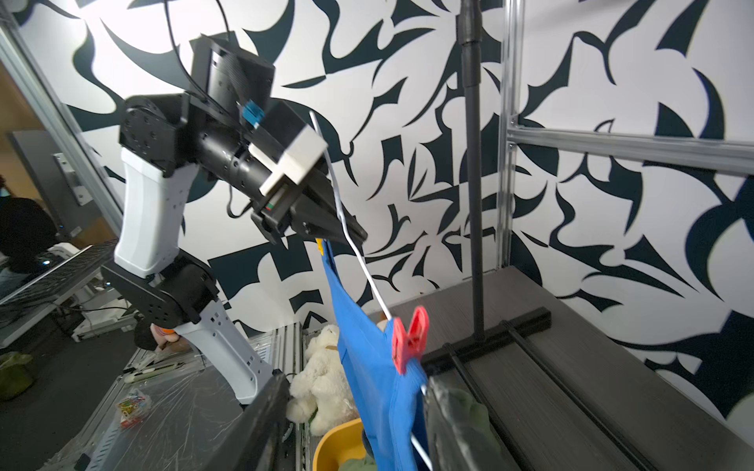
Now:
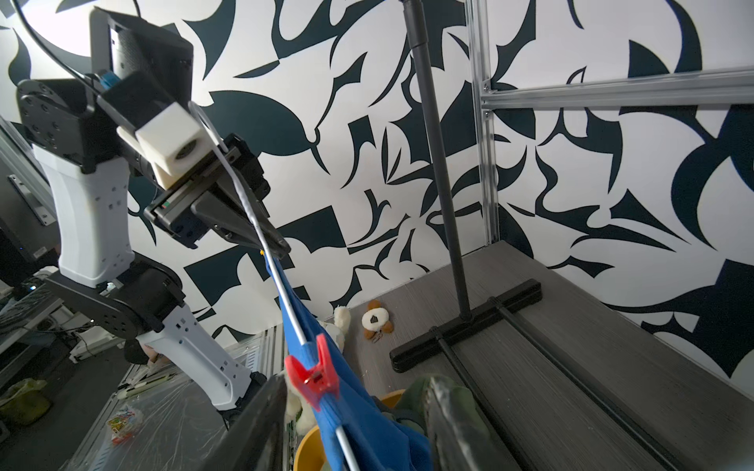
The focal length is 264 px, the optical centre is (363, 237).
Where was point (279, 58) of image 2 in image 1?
[326, 73]
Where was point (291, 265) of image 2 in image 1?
[309, 268]
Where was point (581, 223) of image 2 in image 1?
[594, 259]
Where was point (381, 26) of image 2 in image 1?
[424, 55]
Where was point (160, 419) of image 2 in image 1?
[168, 407]
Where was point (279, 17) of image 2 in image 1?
[331, 37]
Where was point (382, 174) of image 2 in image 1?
[406, 191]
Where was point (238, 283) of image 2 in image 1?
[257, 280]
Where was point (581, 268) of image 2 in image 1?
[589, 301]
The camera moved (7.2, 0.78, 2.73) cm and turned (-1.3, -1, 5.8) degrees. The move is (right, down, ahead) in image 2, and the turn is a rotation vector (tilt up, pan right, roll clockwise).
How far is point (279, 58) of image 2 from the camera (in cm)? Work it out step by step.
Match in image 1: (326, 73)
Lens distortion: small, but non-square pixels can throw off triangulation
Depth by eye ~ 57.4 cm
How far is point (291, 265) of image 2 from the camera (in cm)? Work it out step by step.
Match in image 1: (309, 268)
Lens distortion: small
Without the rotation = (309, 268) rotated by (1.3, 1, -5.8) degrees = (317, 267)
Disparity in x = 317 - 291 = 26 px
Pixels from centre = 317 - 363 = -46 px
Depth = (focal length * move right - pixels from centre * move ahead) / disparity = (264 * 7.2 - (-46) * 2.73) / 26 = (1900.8 - (-125.58)) / 26 = 2026.38 / 26 = 77.9 cm
